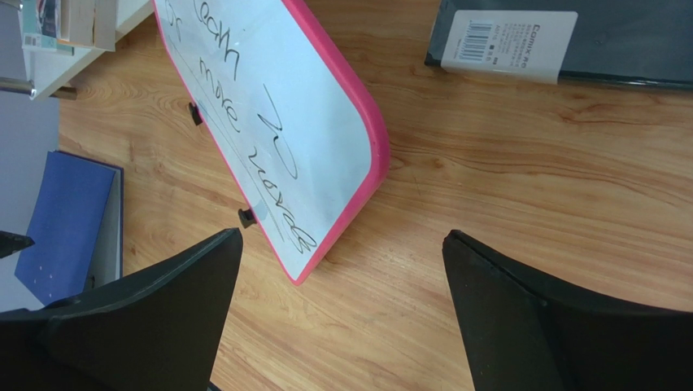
**Question:** Depth estimate for point column 34, row 182, please.
(a) 765 millimeters
(b) 404 millimeters
**Answer:** a

**Question:** Is point column 142, row 26 nearer the camera than point column 441, row 264 is?
(a) No
(b) Yes
**Answer:** a

**Question:** Which is more close to camera, point column 365, row 54 or point column 603, row 274?
(a) point column 365, row 54
(b) point column 603, row 274
**Answer:** b

